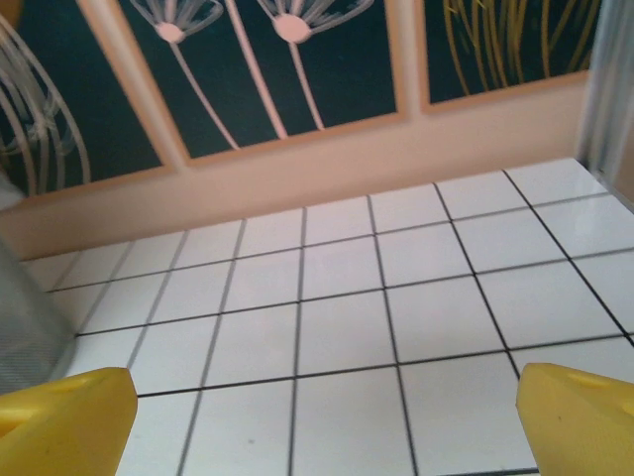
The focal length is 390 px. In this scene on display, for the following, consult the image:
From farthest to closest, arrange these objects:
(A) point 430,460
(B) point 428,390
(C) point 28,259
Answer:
(C) point 28,259
(B) point 428,390
(A) point 430,460

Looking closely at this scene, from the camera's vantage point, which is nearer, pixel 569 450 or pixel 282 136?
pixel 569 450

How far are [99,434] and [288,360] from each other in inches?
12.99

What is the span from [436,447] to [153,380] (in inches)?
11.58

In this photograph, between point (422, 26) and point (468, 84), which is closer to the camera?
point (422, 26)

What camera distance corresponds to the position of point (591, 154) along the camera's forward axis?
0.551m

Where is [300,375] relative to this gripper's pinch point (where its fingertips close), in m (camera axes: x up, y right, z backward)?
(-0.096, -0.018, -0.290)

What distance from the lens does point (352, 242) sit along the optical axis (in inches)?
20.53

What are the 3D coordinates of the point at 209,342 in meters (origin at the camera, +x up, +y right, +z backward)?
(-0.114, -0.122, -0.443)

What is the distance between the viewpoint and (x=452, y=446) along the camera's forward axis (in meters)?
0.301

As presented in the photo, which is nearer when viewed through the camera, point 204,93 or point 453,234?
point 453,234

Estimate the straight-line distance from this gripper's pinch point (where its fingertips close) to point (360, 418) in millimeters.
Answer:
271

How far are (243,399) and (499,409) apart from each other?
0.751ft

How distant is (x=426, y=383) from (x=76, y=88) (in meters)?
0.556

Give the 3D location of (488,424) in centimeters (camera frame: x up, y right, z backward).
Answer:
(-14.5, 13.7, -30.8)

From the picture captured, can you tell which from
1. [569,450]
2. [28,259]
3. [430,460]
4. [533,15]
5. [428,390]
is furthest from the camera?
[28,259]

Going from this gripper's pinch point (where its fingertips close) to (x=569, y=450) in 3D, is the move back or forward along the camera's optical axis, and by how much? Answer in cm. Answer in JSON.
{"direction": "back", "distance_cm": 1.8}

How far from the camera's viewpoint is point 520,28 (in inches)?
18.72

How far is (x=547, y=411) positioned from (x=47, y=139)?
67.1 cm

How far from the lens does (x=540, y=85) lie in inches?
20.35

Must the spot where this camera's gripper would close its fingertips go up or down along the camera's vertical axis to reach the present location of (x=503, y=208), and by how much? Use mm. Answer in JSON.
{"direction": "up", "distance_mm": 78}

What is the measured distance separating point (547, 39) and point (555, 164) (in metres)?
0.166

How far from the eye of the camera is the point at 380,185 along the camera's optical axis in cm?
60.5

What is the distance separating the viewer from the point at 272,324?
44.1cm

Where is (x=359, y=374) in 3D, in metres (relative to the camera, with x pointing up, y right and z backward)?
(-0.125, 0.040, -0.369)

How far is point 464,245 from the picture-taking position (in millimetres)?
469

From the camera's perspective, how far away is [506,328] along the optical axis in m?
0.369
